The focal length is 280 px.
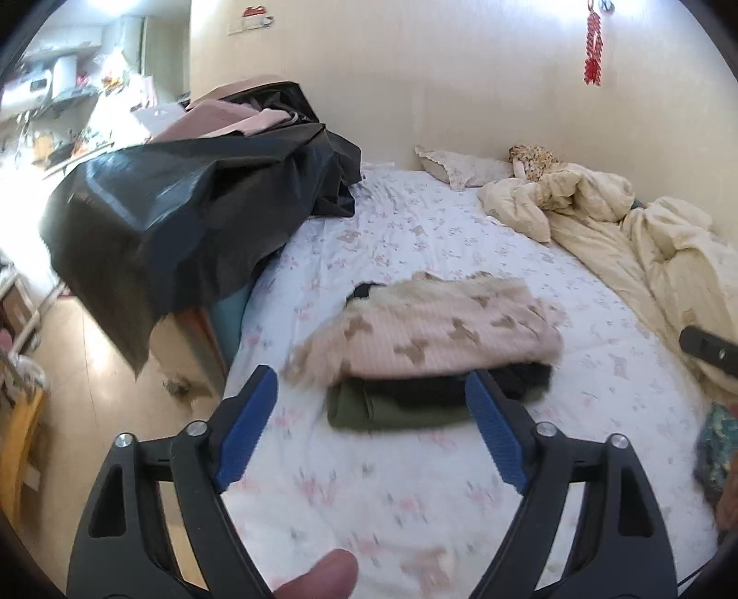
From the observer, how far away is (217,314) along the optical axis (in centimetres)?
31.7

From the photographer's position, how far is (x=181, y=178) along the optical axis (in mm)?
318

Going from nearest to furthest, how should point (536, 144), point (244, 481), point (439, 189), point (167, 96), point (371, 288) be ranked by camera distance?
point (244, 481) → point (371, 288) → point (439, 189) → point (536, 144) → point (167, 96)

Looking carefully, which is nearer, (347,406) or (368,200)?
(347,406)

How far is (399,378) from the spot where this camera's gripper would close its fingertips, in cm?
21.1

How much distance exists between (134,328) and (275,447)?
0.25m

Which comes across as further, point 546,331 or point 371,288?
point 371,288

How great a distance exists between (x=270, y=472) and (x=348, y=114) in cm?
142.5

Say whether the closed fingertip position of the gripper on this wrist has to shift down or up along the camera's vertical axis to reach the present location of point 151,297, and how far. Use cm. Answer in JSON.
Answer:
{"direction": "up", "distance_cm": 3.3}

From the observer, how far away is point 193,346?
335 millimetres

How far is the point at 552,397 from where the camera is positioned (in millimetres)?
366

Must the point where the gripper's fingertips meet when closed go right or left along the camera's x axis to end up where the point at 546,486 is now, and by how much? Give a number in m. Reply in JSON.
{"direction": "right", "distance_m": 0.045}

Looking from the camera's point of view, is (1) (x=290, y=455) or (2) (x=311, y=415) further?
(2) (x=311, y=415)

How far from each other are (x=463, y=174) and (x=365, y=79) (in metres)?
0.67

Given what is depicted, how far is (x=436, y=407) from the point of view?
33.1 cm

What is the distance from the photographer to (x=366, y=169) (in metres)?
1.28

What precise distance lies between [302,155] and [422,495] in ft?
2.53

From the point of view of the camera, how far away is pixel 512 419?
77mm

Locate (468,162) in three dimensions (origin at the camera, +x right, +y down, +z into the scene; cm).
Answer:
(48.1, -65.4, 122.9)

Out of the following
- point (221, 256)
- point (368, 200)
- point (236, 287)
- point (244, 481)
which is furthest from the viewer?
point (368, 200)

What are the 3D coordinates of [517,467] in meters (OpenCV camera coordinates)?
(0.042, 0.049, 0.063)

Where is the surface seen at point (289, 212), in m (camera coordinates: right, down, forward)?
(-0.175, -0.180, 0.580)

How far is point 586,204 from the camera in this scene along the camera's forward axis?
726 millimetres

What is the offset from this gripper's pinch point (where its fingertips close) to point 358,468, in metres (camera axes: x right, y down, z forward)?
(-0.014, 0.167, 0.157)

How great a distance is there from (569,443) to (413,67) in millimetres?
1532

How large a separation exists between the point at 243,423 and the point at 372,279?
49.7 centimetres

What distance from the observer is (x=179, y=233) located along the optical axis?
24.6 centimetres
